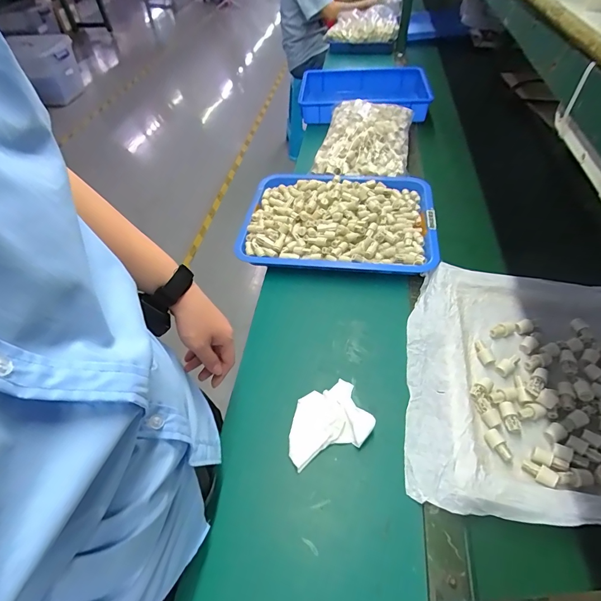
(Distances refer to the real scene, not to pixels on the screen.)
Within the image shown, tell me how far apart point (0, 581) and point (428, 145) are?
1291 mm

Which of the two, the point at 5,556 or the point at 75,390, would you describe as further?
the point at 75,390

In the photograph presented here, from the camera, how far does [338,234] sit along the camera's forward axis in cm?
80.7

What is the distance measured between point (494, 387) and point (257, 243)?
53.6 cm

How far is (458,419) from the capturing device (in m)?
0.558

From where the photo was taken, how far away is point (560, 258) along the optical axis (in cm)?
140.2

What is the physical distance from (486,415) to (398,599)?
0.906 feet

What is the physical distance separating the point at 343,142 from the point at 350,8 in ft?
5.073

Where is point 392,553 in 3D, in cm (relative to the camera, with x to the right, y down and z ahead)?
(11.7, 32.1, 46.7)

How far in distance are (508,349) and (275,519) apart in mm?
476

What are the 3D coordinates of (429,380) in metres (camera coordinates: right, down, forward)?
(0.213, 0.132, 0.609)

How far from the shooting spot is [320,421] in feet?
1.846

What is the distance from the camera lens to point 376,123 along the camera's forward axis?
1037 millimetres

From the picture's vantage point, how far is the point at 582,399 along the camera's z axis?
1.866 feet

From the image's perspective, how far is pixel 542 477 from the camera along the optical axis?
0.507m

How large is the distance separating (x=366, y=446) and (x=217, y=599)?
0.268m

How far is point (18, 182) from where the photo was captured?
205 mm

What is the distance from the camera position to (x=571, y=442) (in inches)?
20.98

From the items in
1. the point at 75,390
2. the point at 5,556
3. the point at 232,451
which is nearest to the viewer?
the point at 5,556

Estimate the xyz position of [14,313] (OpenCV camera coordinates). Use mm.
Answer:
(-147, 6, 190)

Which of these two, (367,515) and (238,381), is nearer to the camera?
(367,515)

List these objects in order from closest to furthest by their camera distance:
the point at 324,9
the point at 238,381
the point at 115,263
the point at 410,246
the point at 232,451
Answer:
1. the point at 115,263
2. the point at 232,451
3. the point at 238,381
4. the point at 410,246
5. the point at 324,9

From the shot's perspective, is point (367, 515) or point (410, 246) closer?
point (367, 515)
